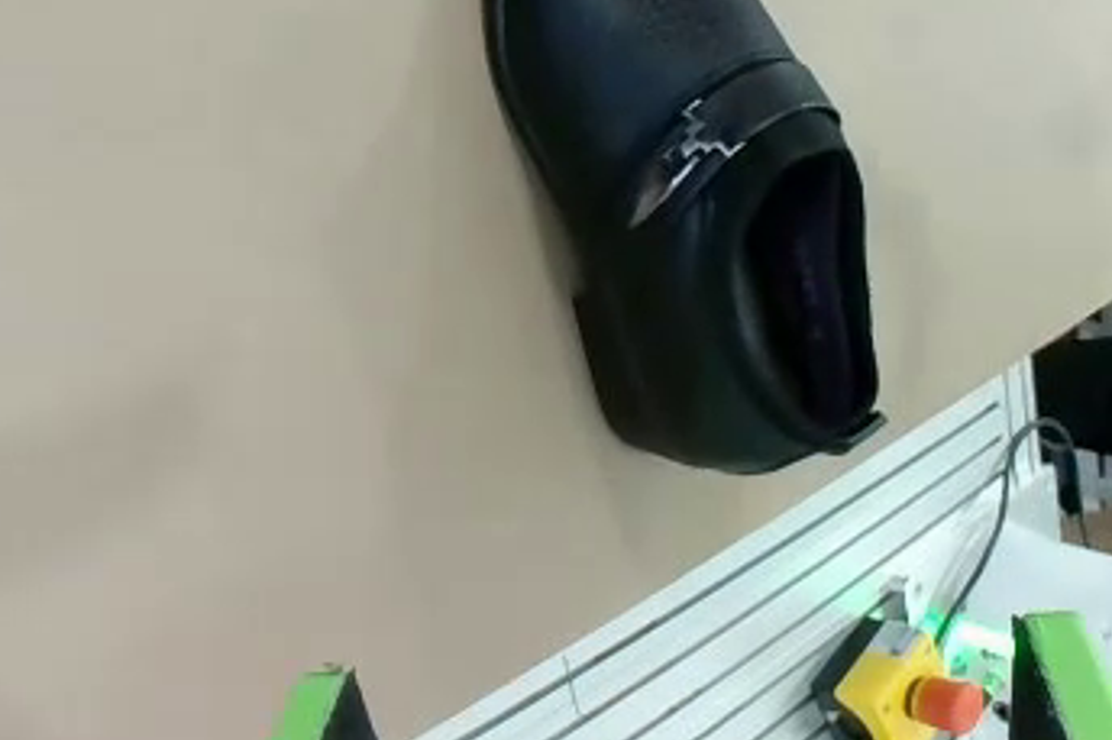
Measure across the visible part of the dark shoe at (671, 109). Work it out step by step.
Physical size ≈ 9.9 cm
Edge pixels: (532, 157), (799, 67)
Apparent size = √((799 - 532)² + (157 - 67)²) = 282 px
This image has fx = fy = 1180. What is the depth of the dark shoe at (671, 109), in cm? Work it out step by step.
Depth = focal length × physical size / apparent size = 1180 × 9.9 / 282 = 41.4 cm
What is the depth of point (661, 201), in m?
0.382
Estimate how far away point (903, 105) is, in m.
0.587
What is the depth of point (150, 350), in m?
0.323
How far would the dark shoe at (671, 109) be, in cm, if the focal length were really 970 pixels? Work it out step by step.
Depth = focal length × physical size / apparent size = 970 × 9.9 / 282 = 34.1 cm
